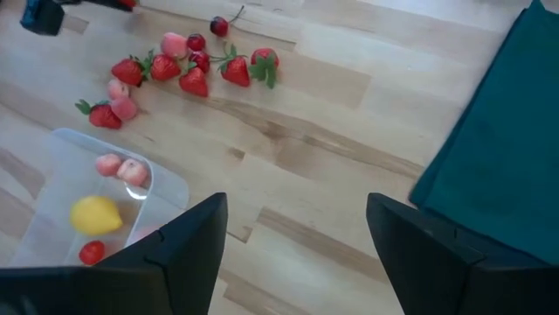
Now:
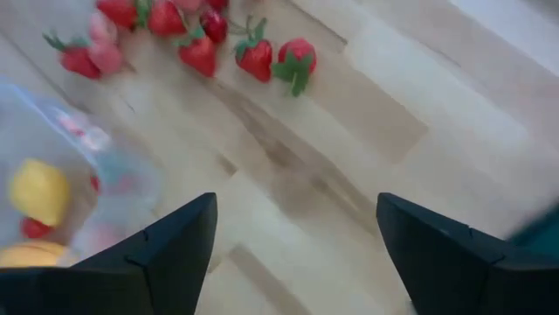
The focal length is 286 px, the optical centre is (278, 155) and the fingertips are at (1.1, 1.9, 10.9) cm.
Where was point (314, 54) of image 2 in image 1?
[275, 53]
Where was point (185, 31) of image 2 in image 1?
[180, 72]
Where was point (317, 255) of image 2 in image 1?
[327, 193]
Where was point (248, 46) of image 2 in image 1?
[228, 61]
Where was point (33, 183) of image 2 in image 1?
[90, 206]
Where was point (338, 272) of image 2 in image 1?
[347, 199]
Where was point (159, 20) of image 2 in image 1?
[160, 67]
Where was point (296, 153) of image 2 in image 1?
[284, 125]
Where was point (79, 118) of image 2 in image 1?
[115, 155]
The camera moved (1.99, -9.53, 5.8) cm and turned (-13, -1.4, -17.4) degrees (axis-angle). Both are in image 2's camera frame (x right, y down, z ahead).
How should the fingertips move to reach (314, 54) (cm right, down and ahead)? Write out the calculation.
Match in image 1: (275, 53)
Lens distortion: small
Corrected for the turn = (275, 53) rotated by (13, 1.4, 17.4) degrees = (327, -22)
Disparity in y = -22 - 54 = -76 px
Pixels from centre = -22 - 155 = -177 px
Depth = (focal length * move down - pixels from centre * move ahead) / disparity = (286 * (-9.53) - (-177) * 5.8) / (-76) = (-2725.58 - (-1026.6)) / (-76) = -1698.98 / (-76) = 22.4 cm
Right of the camera = (x - centre x) * depth / focal length = (314 - 278) * 22.4 / 286 = 2.8 cm
Down from the camera = (y - centre y) * depth / focal length = (54 - 155) * 22.4 / 286 = -7.9 cm
From the fingertips = (right, down, depth) - fingertips = (2.8, -7.9, 22.4) - (1.1, 1.9, 10.9) = (1.7, -9.8, 11.5) cm
Is that point where the fingertips would close? no
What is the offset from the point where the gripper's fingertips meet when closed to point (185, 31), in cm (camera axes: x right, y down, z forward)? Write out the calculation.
Match in image 1: (180, 72)
Lens distortion: small
Corrected for the turn = (180, 72) rotated by (13, 1.4, 17.4) degrees = (220, -31)
Disparity in y = -31 - 31 = -62 px
Pixels from centre = -31 - 155 = -186 px
Depth = (focal length * move down - pixels from centre * move ahead) / disparity = (286 * (-9.53) - (-186) * 5.8) / (-62) = (-2725.58 - (-1078.8)) / (-62) = -1646.78 / (-62) = 26.6 cm
Right of the camera = (x - centre x) * depth / focal length = (185 - 278) * 26.6 / 286 = -8.6 cm
Down from the camera = (y - centre y) * depth / focal length = (31 - 155) * 26.6 / 286 = -11.5 cm
From the fingertips = (right, down, depth) - fingertips = (-8.6, -11.5, 26.6) - (1.1, 1.9, 10.9) = (-9.7, -13.4, 15.7) cm
Is that point where the fingertips would close? no
